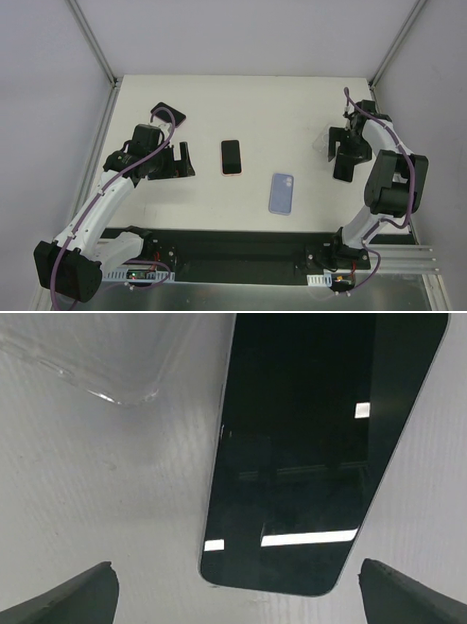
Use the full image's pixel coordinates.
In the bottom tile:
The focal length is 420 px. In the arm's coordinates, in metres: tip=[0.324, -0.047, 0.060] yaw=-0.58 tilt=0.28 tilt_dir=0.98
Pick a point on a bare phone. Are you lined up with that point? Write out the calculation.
Bare phone: at (321, 431)
Where the gripper would land: (238, 505)
Gap right in the image ≈ 0.032 m
Gap up in the image ≈ 0.035 m
Image right, in the arm's axes = (cos(yaw), sin(yaw)) = (cos(-0.58), sin(-0.58)) = (0.836, -0.548)
Image up, in the arm's axes = (-sin(yaw), cos(yaw)) = (0.548, 0.836)
Move = gap right × image right + gap up × image up = 0.032 × (0.836, -0.548) + 0.035 × (0.548, 0.836) = (0.046, 0.012) m
Target = tip + move = (0.324, -0.047) + (0.046, 0.012) = (0.370, -0.035) m
Distance to move = √(0.046² + 0.012²) = 0.048 m
Lined up (within 0.02 m)? 0.048 ≥ 0.02, so no
